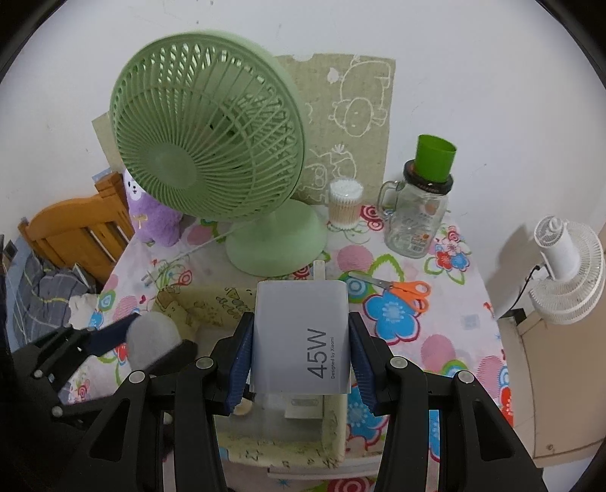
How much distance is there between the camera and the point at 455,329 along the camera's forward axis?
10.31 inches

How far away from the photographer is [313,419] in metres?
0.208

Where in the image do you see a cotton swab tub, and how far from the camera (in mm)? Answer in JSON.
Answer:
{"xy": [345, 204], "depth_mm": 357}

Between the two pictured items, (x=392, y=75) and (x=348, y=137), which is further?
(x=348, y=137)

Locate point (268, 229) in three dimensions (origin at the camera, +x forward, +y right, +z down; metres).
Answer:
(0.366, -0.052, -0.047)

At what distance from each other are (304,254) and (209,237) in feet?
0.614

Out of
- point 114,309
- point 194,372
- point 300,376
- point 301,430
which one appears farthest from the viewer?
point 114,309

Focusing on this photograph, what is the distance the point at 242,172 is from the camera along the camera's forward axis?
0.558 ft

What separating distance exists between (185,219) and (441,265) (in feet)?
1.649

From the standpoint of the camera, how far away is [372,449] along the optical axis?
18.3 cm

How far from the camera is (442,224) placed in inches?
15.43

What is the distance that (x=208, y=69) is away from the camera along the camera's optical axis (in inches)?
4.20

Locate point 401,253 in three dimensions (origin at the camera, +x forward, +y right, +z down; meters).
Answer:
(0.347, 0.159, -0.009)

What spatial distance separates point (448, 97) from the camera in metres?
0.259

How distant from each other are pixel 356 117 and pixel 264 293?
33.7 cm

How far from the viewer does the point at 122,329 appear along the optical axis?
13.2 centimetres

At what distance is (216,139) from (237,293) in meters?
0.139

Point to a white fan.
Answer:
(564, 272)

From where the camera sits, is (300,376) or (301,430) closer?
(300,376)
